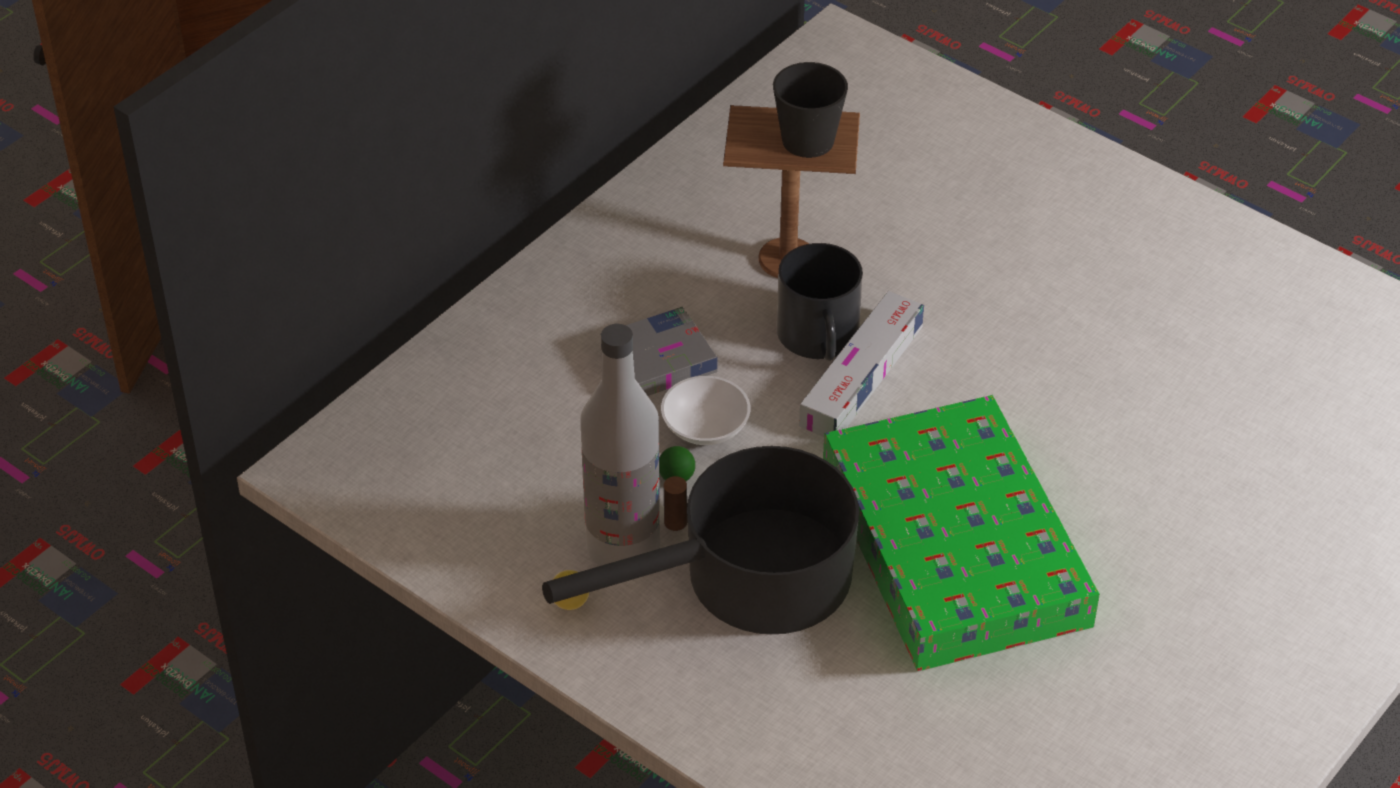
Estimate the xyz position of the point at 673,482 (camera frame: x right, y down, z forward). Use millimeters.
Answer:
(-27, 90, 2665)

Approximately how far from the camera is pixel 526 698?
11.460 feet

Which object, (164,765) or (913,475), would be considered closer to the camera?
(913,475)

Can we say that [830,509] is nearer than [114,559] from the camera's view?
Yes

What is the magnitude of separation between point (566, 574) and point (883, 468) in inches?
13.61

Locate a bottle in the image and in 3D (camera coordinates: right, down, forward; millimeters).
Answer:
(620, 458), at (-77, 62, 2535)

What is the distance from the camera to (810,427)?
2787mm

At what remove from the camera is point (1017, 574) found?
2586mm

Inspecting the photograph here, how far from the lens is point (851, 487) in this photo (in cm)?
261.0

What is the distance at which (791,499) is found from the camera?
2.695m

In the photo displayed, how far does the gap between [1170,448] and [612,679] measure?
25.98 inches

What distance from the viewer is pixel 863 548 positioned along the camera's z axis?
2.665 meters

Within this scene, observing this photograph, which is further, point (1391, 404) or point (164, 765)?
point (164, 765)

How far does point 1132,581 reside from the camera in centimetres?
265.0

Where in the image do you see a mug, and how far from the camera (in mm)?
[818, 300], 2803 mm

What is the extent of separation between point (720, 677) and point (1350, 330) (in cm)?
85.0

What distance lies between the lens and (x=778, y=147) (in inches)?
111.40

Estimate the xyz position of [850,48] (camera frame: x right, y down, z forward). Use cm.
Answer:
(18.6, -42.7, 324.0)

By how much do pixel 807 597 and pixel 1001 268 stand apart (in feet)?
1.888
